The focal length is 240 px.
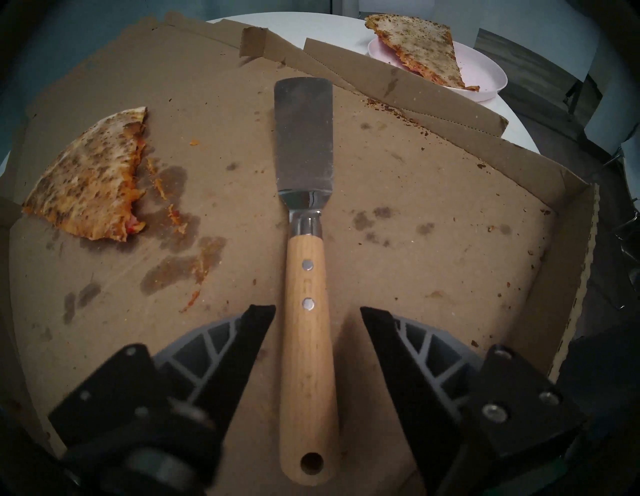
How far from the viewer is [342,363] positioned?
0.392 ft

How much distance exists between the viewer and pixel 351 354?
12.1 cm

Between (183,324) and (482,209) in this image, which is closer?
(183,324)

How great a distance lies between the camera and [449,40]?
283 mm

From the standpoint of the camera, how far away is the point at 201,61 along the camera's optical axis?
314 millimetres

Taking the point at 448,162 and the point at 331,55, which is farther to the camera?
the point at 331,55

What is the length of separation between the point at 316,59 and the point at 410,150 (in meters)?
0.172

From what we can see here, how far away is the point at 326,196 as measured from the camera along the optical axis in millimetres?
166

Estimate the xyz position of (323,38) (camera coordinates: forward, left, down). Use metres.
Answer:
(0.367, -0.008, -0.352)

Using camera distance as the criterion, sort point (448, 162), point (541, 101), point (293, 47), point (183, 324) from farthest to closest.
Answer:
point (541, 101) → point (293, 47) → point (448, 162) → point (183, 324)

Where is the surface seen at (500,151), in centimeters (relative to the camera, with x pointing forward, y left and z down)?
(17.7, -14.7, -7.7)

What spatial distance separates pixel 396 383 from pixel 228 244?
123 mm

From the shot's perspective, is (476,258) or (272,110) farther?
(272,110)

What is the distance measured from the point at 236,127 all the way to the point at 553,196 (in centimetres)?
27.4

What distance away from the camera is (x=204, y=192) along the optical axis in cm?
17.7

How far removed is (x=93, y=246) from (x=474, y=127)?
314mm

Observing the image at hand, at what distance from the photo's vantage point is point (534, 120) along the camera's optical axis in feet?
4.822

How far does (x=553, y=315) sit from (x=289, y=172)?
17.2 cm

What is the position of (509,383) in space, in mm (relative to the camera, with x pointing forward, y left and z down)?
(55, -51, 37)

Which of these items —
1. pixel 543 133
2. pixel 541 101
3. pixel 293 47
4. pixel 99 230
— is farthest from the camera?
pixel 541 101

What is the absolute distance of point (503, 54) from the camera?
7.187 ft

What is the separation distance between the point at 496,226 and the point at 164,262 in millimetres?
224

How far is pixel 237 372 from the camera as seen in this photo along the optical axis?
7.9 centimetres
